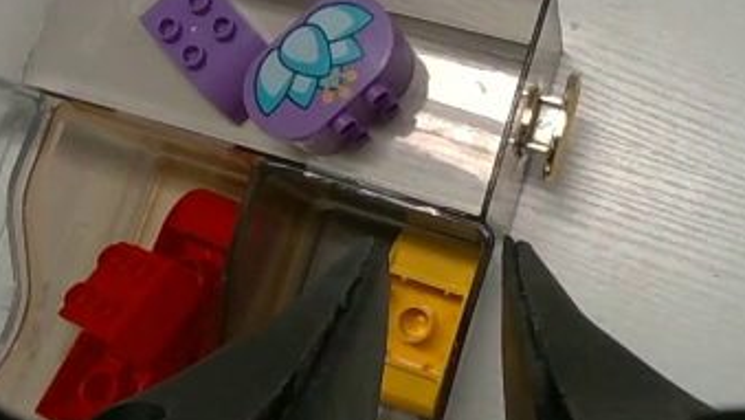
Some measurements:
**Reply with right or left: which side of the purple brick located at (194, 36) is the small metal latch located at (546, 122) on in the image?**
Right

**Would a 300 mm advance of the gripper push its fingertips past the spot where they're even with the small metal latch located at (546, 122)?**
Yes

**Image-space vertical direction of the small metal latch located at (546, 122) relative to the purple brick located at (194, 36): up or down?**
Down

